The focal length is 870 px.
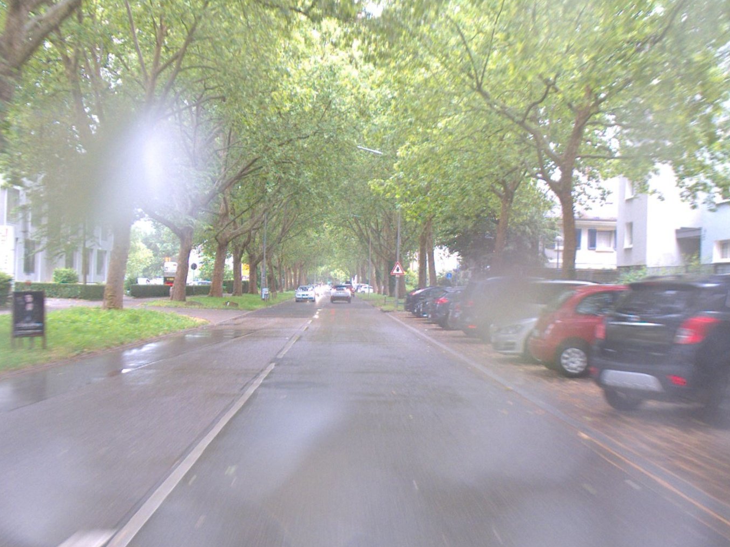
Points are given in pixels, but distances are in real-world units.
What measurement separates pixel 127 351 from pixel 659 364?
49.0ft

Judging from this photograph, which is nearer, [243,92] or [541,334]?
[541,334]

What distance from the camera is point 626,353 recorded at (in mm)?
9982

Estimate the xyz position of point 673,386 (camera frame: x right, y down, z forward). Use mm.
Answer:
(3349, 1174, 9459)

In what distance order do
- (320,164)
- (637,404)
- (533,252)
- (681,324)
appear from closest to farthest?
(681,324), (637,404), (320,164), (533,252)

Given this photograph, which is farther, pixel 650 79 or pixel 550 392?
pixel 650 79

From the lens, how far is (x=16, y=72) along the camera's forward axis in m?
21.1

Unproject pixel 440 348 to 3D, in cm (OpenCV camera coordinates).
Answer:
(196, 186, 2266)

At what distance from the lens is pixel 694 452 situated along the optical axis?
26.9 ft

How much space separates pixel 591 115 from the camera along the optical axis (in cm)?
2984

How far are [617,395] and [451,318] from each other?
16.9 meters

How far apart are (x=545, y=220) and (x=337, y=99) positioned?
79.7 ft

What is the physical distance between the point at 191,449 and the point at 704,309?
568 centimetres

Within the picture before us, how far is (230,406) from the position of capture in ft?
37.5

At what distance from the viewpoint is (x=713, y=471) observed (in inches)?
292

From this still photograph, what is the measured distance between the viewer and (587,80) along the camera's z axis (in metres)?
19.3

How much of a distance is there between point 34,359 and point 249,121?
22.7 m

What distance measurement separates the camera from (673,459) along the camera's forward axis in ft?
25.9

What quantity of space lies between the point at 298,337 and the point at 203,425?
17178mm

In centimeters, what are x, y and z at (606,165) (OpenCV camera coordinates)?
(1062, -454, 3845)

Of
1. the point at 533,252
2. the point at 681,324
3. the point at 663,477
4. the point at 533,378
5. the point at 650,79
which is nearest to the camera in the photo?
the point at 663,477

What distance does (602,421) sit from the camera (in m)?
10.1

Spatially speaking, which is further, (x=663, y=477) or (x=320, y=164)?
(x=320, y=164)
